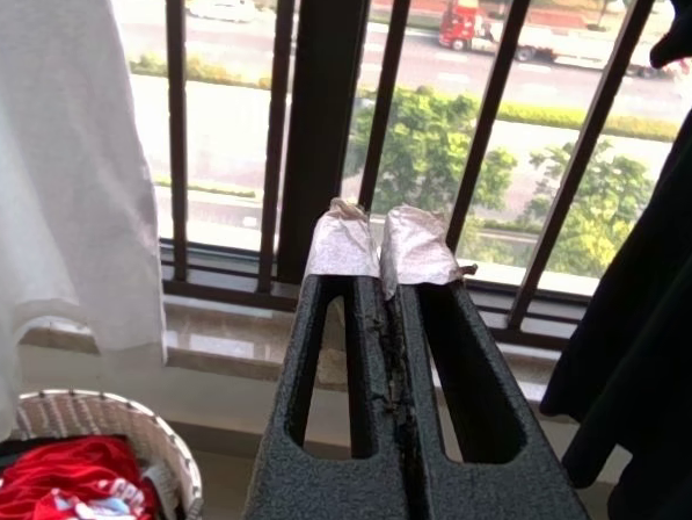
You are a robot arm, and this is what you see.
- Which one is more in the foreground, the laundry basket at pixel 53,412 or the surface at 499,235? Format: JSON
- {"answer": "laundry basket at pixel 53,412"}
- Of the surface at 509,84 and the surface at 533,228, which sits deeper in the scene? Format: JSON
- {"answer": "surface at 533,228"}
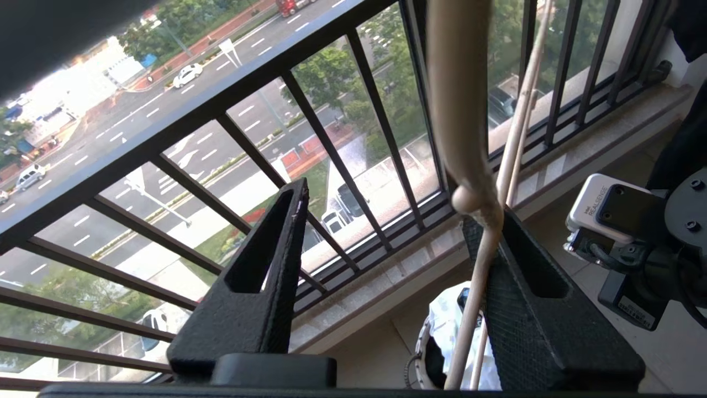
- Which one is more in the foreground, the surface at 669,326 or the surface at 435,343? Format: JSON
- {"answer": "surface at 435,343"}
